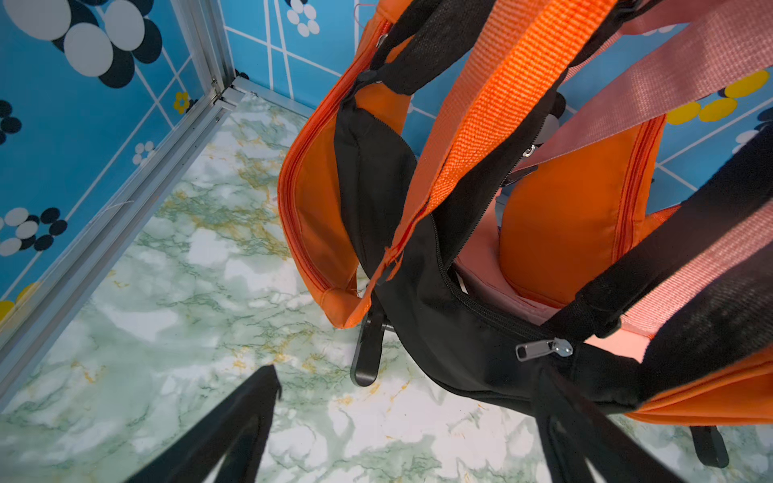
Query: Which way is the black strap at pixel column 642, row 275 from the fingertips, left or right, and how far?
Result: Right: 137 millimeters.
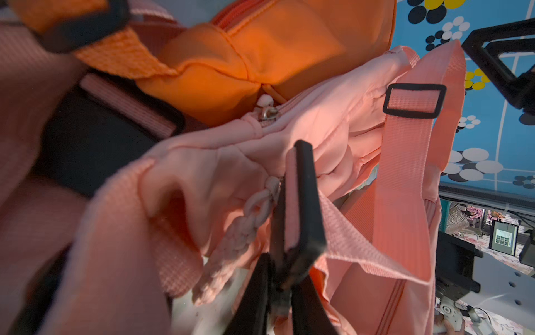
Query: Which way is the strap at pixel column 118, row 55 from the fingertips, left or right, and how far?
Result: Left: 55 millimeters.
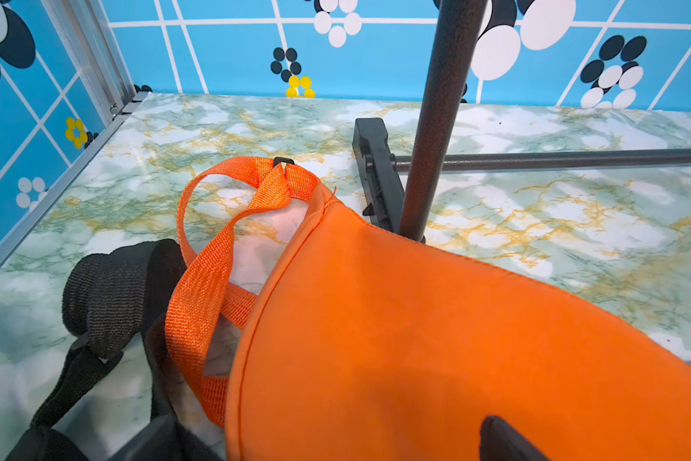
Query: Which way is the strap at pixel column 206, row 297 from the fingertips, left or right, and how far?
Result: Left: 63 millimeters.
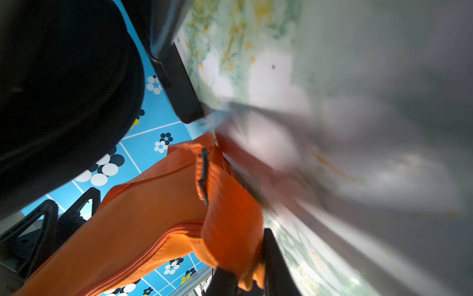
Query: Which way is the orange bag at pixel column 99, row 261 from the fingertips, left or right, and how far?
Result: Left: 110 millimeters.
